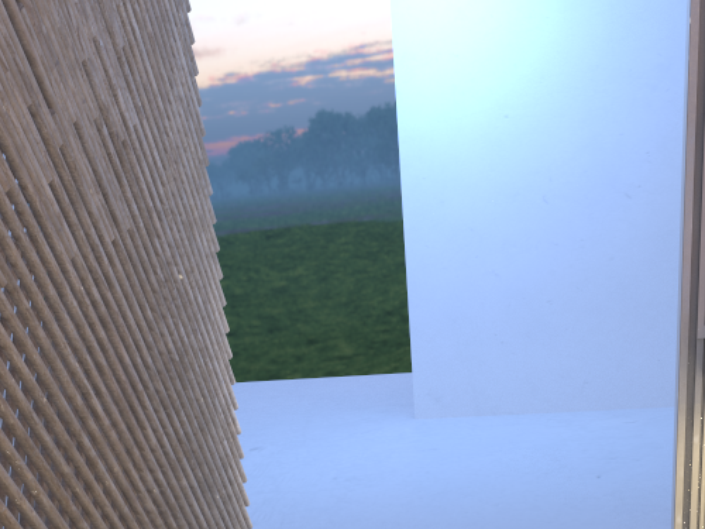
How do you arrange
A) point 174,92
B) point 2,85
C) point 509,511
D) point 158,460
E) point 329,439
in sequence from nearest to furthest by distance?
point 2,85, point 158,460, point 174,92, point 509,511, point 329,439

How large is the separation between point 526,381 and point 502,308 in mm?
597

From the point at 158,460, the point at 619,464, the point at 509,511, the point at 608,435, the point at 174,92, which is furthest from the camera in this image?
the point at 608,435

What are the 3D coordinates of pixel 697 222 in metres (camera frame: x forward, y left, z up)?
(3.27, -0.90, 0.09)

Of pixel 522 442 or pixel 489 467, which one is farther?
pixel 522 442

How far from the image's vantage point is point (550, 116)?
946 centimetres

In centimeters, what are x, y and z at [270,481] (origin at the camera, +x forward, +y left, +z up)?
(797, 56, -141)

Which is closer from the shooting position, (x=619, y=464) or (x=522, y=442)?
(x=619, y=464)

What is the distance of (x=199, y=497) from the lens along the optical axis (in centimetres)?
448

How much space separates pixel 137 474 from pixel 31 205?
1.08 metres

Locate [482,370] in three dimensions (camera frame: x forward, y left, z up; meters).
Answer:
(9.66, -1.05, -0.82)

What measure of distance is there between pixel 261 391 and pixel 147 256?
7.87 meters

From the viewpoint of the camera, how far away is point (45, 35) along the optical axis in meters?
3.40

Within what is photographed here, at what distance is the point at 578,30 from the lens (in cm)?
938

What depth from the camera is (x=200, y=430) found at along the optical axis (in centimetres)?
470

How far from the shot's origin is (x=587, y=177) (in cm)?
943

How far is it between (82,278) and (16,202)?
472 millimetres

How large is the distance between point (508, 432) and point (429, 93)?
8.32ft

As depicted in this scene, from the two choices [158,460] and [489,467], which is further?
[489,467]

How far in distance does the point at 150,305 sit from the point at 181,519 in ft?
2.41

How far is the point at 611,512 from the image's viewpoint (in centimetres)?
649

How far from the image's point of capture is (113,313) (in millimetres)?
3689

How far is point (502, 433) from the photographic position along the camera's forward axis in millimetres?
8916
